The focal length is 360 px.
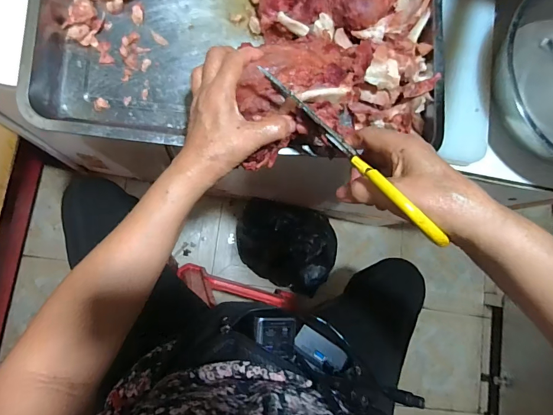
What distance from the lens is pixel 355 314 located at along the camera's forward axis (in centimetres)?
64.7

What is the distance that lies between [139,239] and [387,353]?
489 mm

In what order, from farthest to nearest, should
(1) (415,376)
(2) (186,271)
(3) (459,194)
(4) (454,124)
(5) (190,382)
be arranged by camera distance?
(1) (415,376)
(2) (186,271)
(4) (454,124)
(5) (190,382)
(3) (459,194)

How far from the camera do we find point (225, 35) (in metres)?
0.469

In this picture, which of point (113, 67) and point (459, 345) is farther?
point (459, 345)

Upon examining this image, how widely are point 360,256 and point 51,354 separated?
3.550 feet

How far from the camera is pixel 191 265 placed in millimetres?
1068

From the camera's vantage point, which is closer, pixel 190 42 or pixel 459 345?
pixel 190 42

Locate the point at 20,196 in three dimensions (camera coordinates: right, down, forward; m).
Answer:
(-0.667, -0.028, 0.865)

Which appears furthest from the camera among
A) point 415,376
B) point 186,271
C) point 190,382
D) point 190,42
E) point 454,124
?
point 415,376

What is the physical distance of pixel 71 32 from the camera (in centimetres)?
41.1

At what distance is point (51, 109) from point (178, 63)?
6.44 inches

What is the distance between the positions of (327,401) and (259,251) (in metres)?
0.697

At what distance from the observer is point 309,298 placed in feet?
3.613

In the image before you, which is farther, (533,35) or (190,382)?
(533,35)

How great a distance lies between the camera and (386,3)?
17.80 inches

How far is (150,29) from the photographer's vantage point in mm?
447

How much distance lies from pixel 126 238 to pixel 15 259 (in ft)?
2.793

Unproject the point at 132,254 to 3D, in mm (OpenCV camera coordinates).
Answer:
(-129, 42, 304)

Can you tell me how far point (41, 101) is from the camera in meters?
0.374

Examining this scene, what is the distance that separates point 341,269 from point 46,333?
1.007 metres

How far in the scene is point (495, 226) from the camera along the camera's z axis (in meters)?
0.275

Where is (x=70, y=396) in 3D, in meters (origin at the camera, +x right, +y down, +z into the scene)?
(-0.159, 0.145, 0.259)
